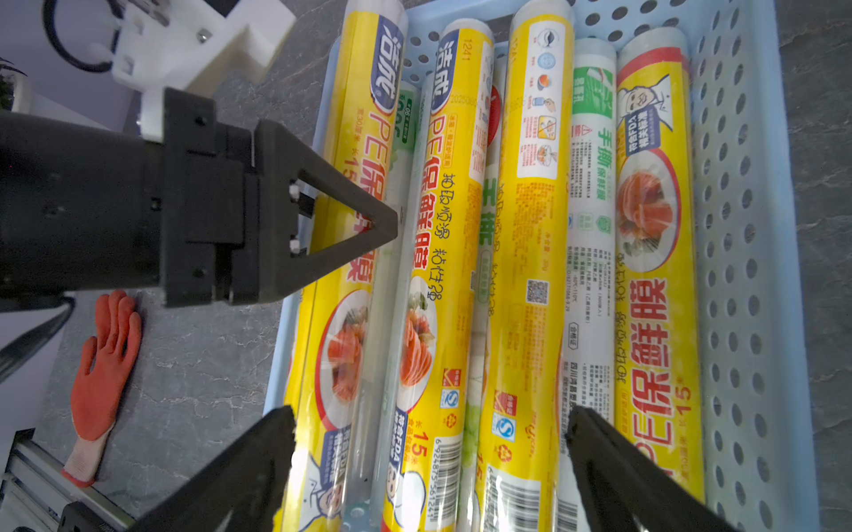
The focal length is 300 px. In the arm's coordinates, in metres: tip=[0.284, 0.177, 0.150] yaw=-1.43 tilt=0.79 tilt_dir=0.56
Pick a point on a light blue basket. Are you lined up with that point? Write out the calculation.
Light blue basket: at (759, 442)
Going straight down, the gripper lands at: (477, 395)
Offset right in the picture ~ 0.111 m
Offset up in the picture ~ -0.010 m
Picture right, in the arm's axes = (cos(yaw), sin(yaw)) = (cos(-1.43), sin(-1.43)) = (0.140, -0.990)
Picture up, in the arm's axes = (-sin(yaw), cos(yaw)) = (0.990, 0.140)
Move = offset right * picture right + offset up * picture up = 0.111 * (0.140, -0.990) + (-0.010) * (0.990, 0.140) = (0.006, -0.111) m
New position = tip + move = (0.284, 0.177) + (0.006, -0.111) = (0.290, 0.066) m
Distance to move = sqrt(0.006**2 + (-0.111)**2) = 0.111 m
Lined up (within 0.02 m)? 0.111 >= 0.02, so no
